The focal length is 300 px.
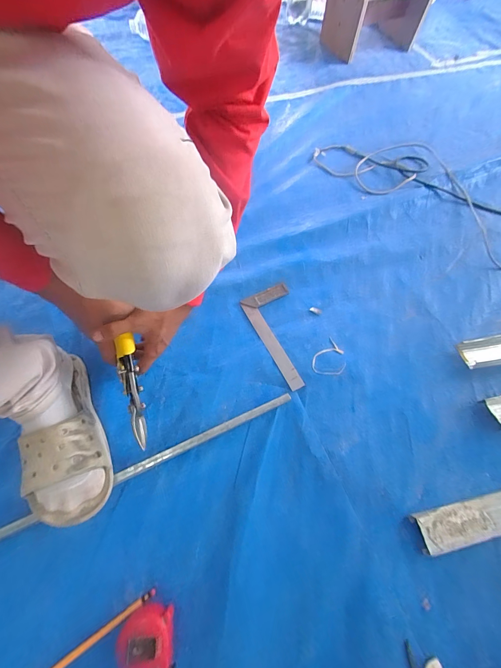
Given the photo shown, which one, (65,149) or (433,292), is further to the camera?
(433,292)

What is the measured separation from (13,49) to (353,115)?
3.198 feet

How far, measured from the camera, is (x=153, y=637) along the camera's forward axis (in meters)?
0.35

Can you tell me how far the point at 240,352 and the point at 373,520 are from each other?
1.097ft

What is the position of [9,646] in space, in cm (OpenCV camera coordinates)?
(-30.0, 38.9, 36.9)

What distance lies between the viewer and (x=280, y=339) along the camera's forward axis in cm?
56.5

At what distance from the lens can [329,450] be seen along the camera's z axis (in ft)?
1.58

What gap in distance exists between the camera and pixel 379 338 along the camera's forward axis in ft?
1.89

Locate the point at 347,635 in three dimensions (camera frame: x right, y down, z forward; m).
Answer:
(0.127, 0.395, 0.388)

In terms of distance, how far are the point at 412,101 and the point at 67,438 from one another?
137.3cm

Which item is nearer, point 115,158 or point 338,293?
point 115,158

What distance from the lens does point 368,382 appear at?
0.54m

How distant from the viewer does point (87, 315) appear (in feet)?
1.28

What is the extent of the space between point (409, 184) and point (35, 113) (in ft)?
2.73

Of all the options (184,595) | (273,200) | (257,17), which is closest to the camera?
(257,17)

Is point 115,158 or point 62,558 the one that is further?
point 62,558

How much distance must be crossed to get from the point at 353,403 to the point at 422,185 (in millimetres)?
642

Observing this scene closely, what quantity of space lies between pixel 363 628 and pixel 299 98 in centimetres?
125.8

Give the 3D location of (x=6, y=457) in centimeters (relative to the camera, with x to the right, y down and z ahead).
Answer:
(-37.2, 18.9, 45.2)

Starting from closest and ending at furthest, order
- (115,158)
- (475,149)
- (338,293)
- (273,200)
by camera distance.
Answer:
(115,158) → (338,293) → (273,200) → (475,149)

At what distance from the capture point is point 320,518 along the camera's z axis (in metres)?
0.44

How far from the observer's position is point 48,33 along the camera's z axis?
0.727 feet

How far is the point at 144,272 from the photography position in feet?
0.64
